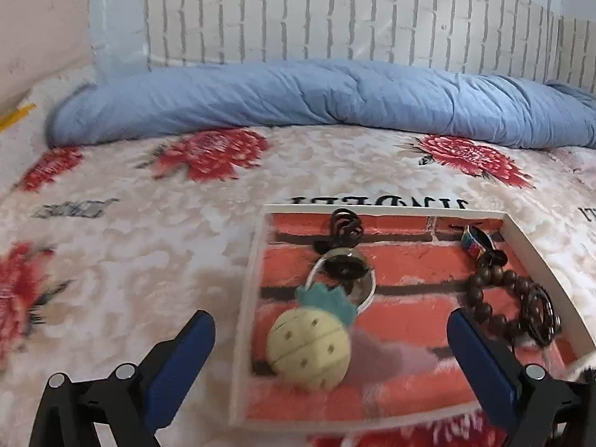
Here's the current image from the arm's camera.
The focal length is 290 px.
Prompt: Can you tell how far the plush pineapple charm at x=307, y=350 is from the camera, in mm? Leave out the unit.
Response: 172

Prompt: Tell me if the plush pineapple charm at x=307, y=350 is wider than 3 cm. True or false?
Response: true

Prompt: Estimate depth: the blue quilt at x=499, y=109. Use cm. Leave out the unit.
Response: 63.7

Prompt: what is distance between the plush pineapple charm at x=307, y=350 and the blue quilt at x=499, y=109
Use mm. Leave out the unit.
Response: 795

